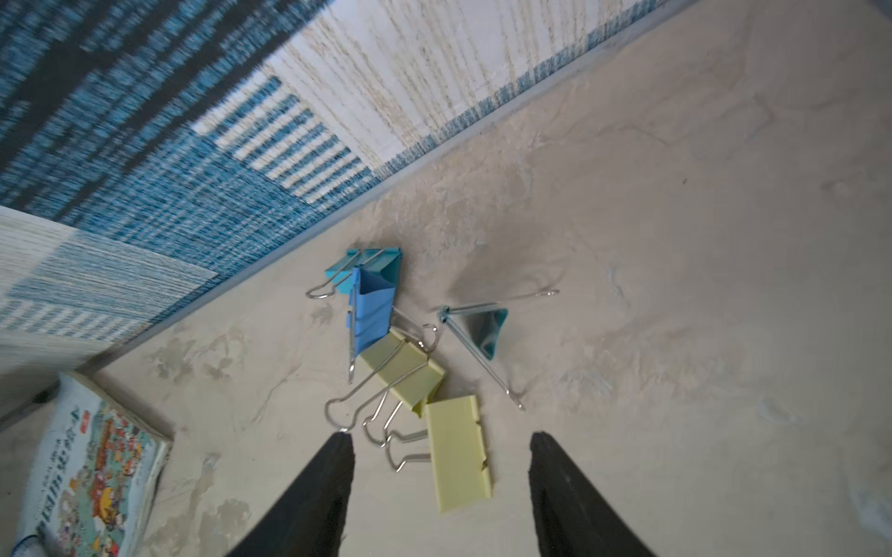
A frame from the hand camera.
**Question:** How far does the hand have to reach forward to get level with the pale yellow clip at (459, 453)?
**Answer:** Approx. 2.2in

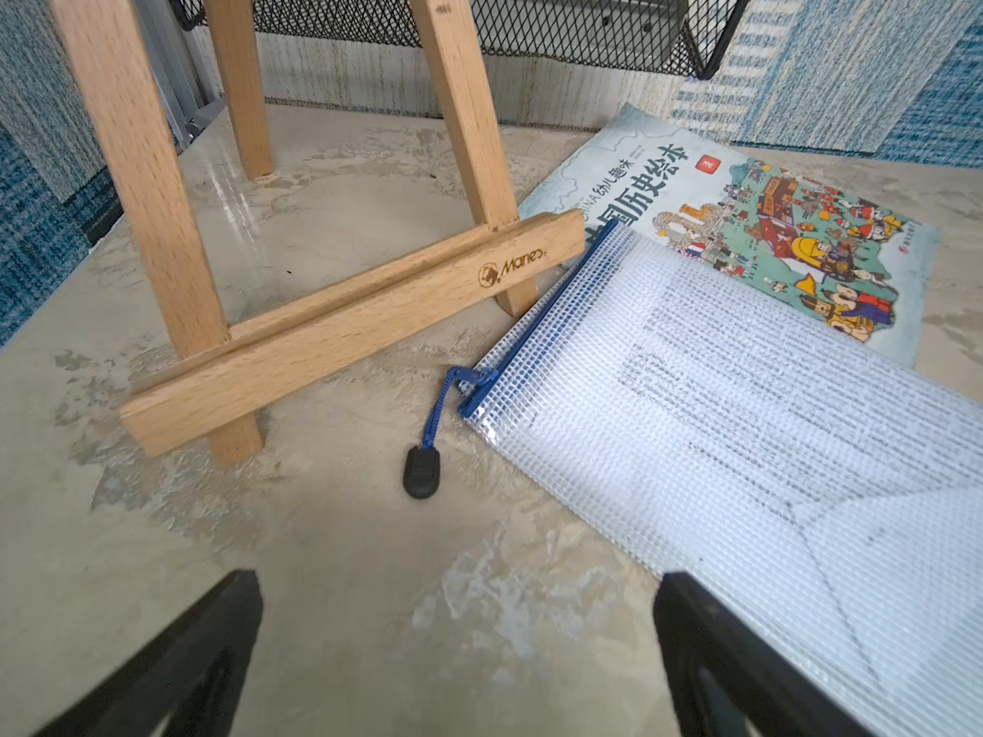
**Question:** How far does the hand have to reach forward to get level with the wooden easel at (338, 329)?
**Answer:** Approx. 2.8in

